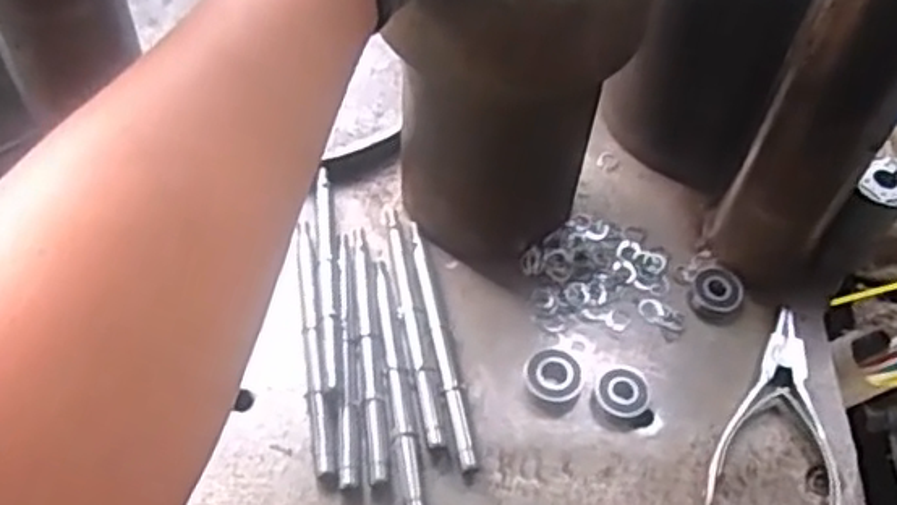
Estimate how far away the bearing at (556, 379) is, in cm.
52.1
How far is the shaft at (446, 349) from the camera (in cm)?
53.4
